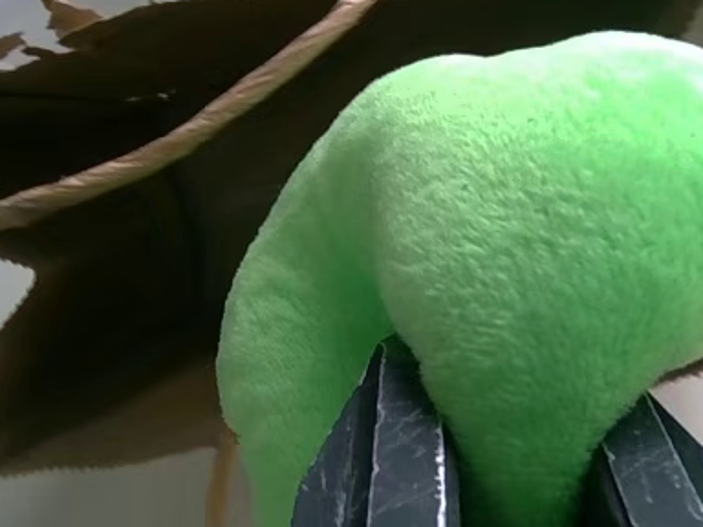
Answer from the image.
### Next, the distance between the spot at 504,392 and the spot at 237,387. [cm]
approx. 6.3 cm

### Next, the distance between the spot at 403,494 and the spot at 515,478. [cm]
approx. 1.2 cm

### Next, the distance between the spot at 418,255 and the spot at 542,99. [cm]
approx. 2.0 cm

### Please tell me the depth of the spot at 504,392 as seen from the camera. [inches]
approx. 2.5 in

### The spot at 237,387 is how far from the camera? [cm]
approx. 11.7 cm

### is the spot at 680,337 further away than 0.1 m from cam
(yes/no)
no

